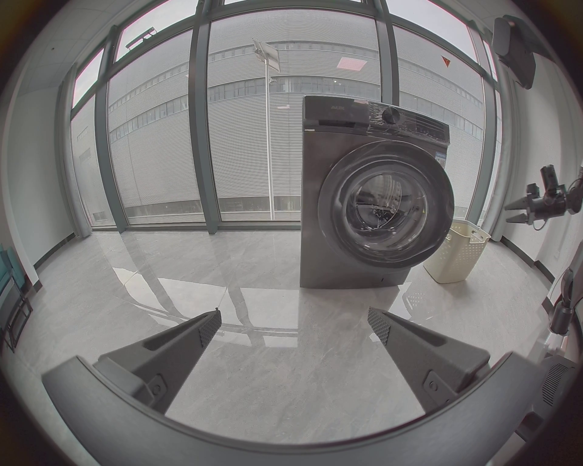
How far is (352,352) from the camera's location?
19.11 inches

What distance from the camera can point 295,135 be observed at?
42.86 inches

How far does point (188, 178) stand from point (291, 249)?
3.711 feet

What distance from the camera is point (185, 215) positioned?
1.425 metres

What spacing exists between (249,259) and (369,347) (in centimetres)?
83.5

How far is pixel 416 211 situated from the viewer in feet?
1.806

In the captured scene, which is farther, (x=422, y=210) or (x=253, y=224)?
(x=253, y=224)

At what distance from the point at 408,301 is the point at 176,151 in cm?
200.6

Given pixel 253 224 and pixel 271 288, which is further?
pixel 253 224

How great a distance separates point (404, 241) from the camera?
24.17 inches

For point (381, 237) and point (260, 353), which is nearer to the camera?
point (260, 353)

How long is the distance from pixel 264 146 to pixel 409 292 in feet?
4.577

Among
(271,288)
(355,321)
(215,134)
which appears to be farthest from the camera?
(215,134)

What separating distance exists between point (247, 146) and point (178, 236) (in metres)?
1.052

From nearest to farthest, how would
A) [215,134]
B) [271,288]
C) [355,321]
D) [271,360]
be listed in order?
[271,360] < [355,321] < [271,288] < [215,134]

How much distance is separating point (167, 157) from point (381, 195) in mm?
1682

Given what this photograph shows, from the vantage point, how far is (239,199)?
135.2cm

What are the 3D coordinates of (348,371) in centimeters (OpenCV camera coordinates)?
(20.1, 49.9, 42.5)

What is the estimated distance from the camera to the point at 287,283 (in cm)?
82.9

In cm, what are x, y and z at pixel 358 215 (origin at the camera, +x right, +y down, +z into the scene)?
(26.5, -6.5, 59.4)

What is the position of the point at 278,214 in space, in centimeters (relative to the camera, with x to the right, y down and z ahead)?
(-11.7, -15.4, 141.3)

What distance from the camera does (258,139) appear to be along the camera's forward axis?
1109 mm

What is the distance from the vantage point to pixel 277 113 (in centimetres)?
101.3
